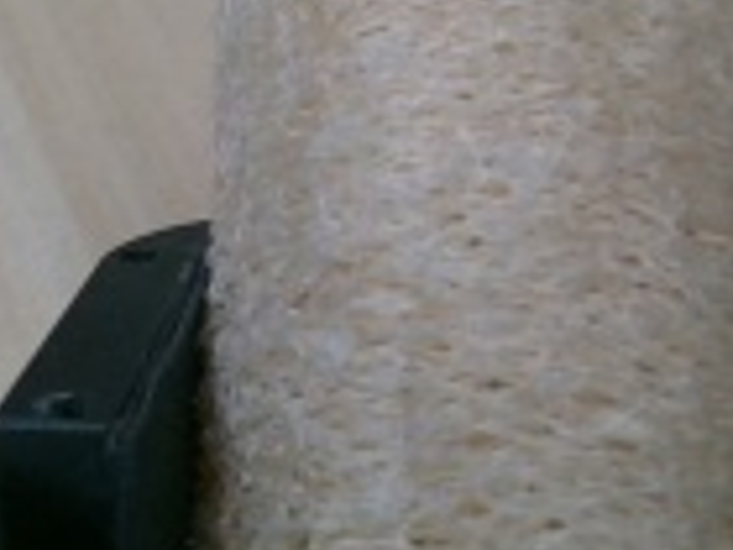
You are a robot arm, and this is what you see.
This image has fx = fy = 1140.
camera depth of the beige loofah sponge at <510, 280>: 6 cm
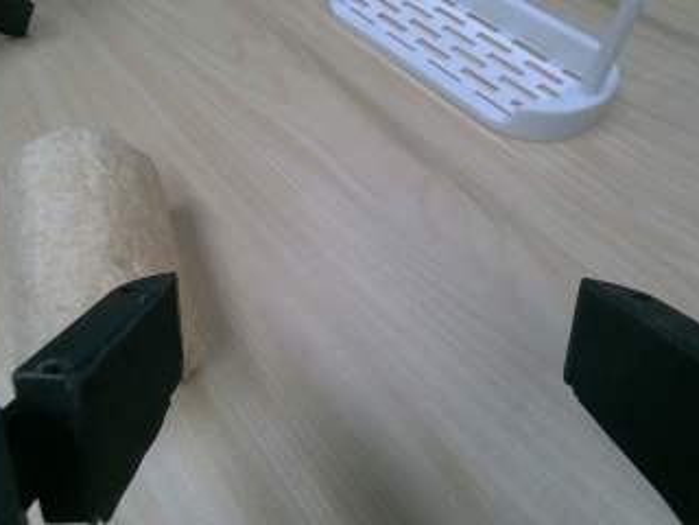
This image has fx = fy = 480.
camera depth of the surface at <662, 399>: 7 cm
